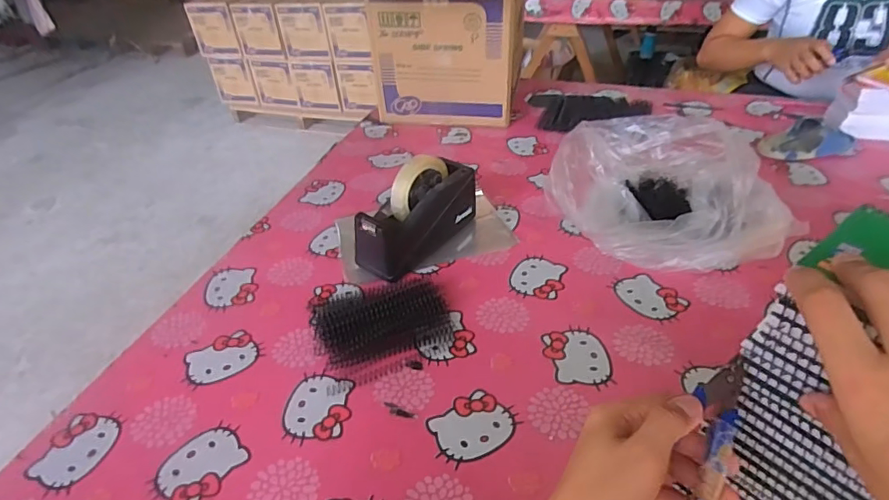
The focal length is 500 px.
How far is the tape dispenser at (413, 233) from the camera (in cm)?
73.0
